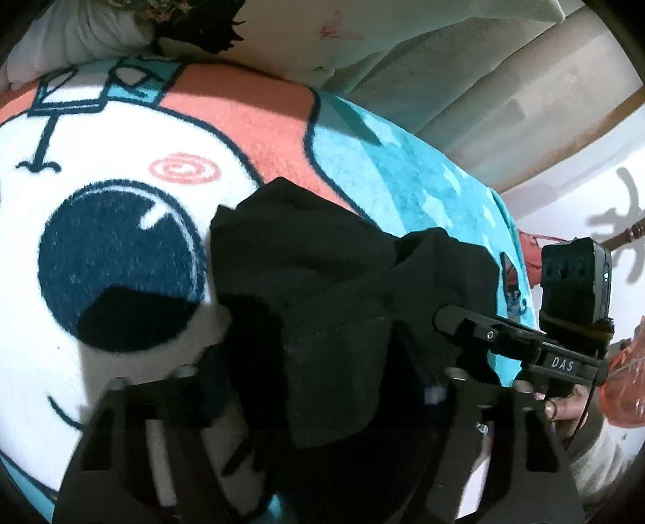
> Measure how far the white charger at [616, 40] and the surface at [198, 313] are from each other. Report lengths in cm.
This image doesn't seem to have a white charger in it.
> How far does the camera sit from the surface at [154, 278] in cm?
10.3cm.
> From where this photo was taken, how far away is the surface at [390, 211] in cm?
21.5cm.
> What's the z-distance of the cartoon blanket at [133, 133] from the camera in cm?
11.3cm.
